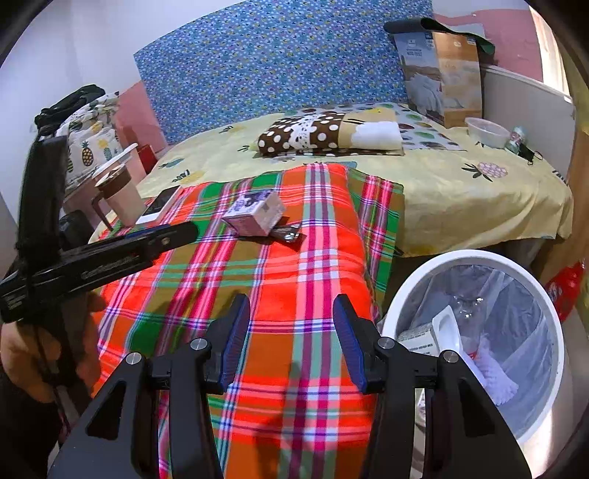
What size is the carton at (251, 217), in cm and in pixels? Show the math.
Real size ≈ 7.6 cm
Opposite edges: (237, 235), (273, 190)
Size in the image = √((273 - 237)² + (235 - 190)²) = 58 px
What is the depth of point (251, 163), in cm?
73.2
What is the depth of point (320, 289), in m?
0.22
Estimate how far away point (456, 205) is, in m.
0.43
